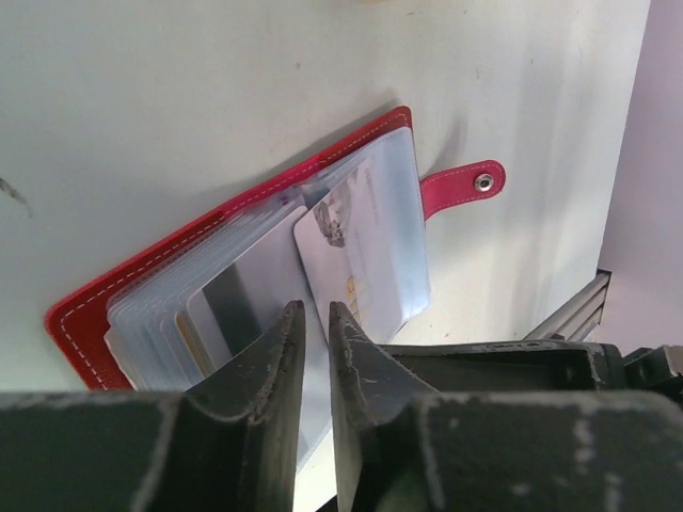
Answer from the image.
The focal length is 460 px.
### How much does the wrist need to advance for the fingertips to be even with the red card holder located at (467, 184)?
roughly 3.9 inches

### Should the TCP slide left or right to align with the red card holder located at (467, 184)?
right

